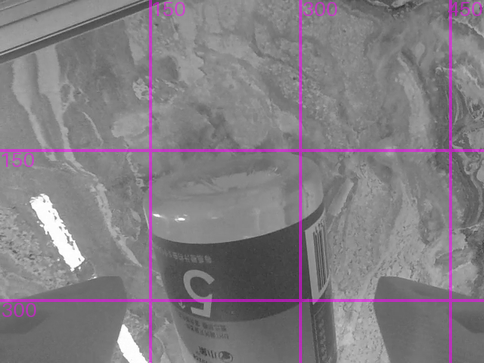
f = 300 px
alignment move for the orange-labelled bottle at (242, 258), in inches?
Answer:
Shift it 0.1 in to the left and 0.9 in up.
